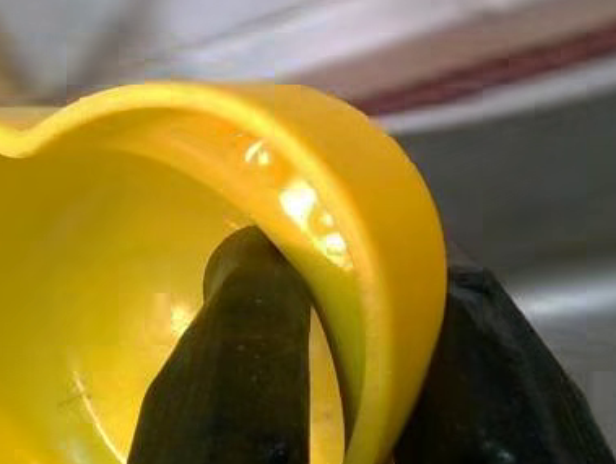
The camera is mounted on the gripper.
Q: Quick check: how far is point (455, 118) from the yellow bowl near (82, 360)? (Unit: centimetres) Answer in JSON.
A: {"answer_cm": 21.6}
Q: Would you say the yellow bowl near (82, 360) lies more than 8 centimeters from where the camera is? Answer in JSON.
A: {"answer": true}
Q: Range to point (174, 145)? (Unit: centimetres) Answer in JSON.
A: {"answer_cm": 7.9}
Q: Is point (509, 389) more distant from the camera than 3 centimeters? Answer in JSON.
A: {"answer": true}
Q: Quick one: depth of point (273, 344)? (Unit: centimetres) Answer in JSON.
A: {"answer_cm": 6.3}
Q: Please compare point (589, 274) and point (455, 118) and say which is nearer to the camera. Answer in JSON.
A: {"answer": "point (455, 118)"}
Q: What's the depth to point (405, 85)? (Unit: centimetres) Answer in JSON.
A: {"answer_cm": 33.7}
